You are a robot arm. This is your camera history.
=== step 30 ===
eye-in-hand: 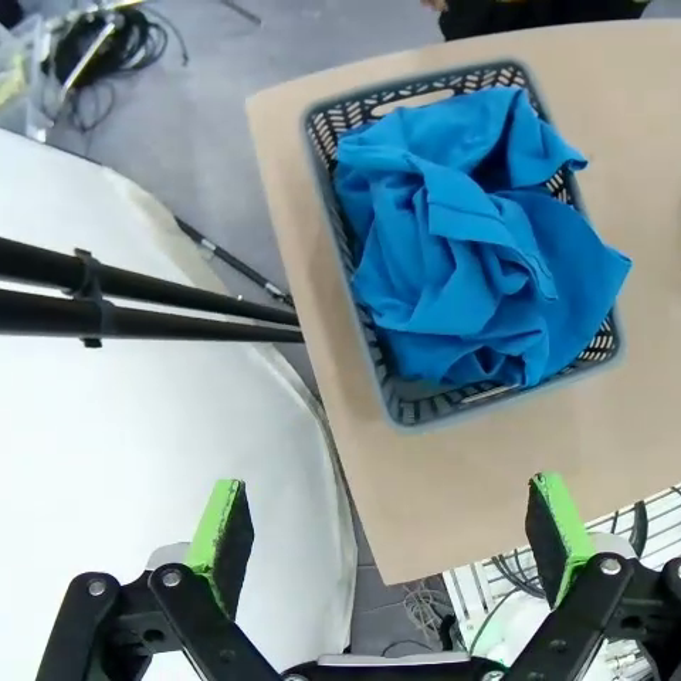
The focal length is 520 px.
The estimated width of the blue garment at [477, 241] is 205 millimetres.
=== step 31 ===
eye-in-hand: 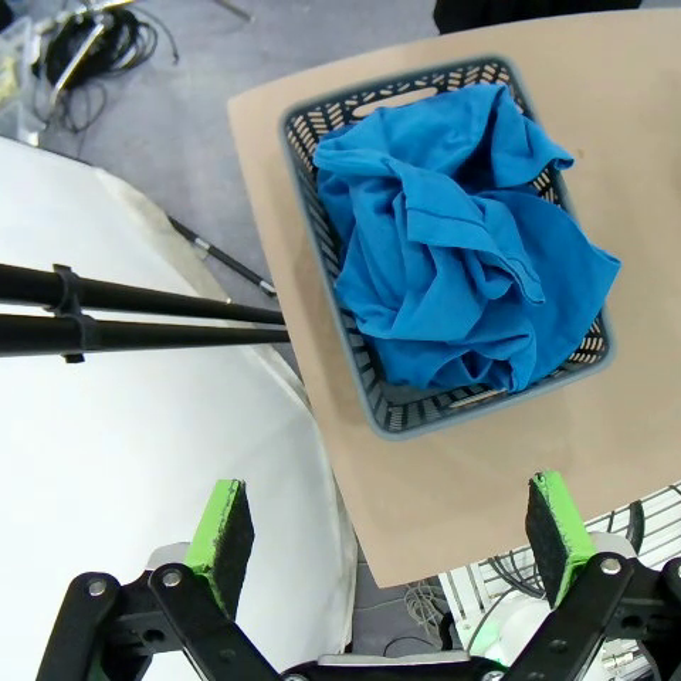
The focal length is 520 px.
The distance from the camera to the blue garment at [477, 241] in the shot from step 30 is 376 millimetres.
